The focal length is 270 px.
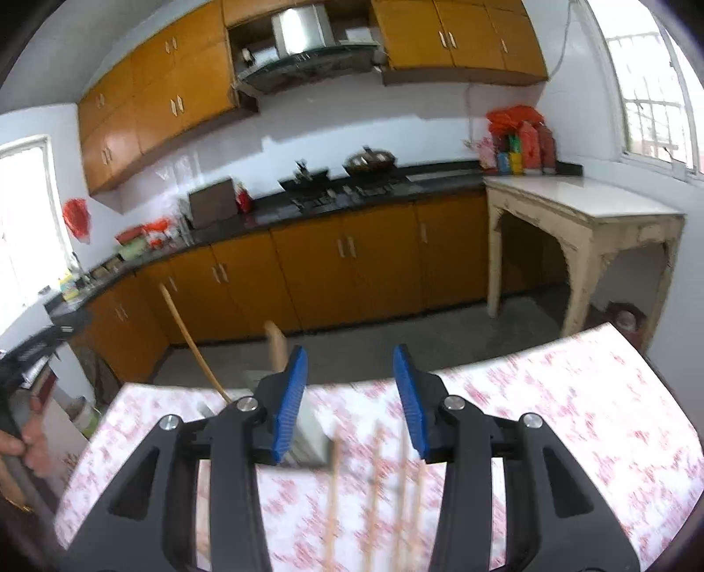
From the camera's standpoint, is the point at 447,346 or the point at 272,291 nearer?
the point at 447,346

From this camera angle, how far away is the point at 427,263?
1.470 m

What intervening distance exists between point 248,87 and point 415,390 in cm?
181.5

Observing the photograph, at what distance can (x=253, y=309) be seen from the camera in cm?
161.8

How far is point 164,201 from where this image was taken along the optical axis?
1.833 m

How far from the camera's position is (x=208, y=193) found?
177.4 centimetres

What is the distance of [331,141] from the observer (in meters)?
1.671

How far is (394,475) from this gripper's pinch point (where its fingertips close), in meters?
0.280

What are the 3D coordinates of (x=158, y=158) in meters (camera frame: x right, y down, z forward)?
(-1.570, -1.050, 1.607)

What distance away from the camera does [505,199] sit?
3.385 ft

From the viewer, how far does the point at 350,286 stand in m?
1.539

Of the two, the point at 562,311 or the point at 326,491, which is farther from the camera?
the point at 562,311

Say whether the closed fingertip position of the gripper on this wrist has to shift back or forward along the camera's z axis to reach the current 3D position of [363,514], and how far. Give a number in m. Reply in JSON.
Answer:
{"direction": "forward", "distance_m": 0.122}

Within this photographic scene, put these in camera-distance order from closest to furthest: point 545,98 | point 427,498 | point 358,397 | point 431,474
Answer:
point 427,498 < point 431,474 < point 358,397 < point 545,98

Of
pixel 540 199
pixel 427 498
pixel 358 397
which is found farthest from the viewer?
pixel 540 199

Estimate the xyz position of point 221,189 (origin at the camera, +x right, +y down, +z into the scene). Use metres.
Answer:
(-0.966, -0.729, 1.771)

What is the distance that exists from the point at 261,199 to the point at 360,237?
0.926 metres

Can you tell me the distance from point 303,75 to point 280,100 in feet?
1.040

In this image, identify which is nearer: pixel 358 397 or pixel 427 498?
pixel 427 498

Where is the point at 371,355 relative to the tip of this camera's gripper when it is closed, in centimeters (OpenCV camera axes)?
(10.9, 33.9, 131.9)

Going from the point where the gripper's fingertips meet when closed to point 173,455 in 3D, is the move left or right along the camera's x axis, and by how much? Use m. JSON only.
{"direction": "left", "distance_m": 0.051}

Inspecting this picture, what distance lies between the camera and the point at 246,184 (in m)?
1.802

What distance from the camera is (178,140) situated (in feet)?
4.616

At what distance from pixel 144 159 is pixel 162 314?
1.203 meters

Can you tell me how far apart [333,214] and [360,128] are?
78.6 centimetres

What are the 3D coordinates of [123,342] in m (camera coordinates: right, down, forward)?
(-1.518, 0.367, 1.305)

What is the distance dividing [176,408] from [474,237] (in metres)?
1.517
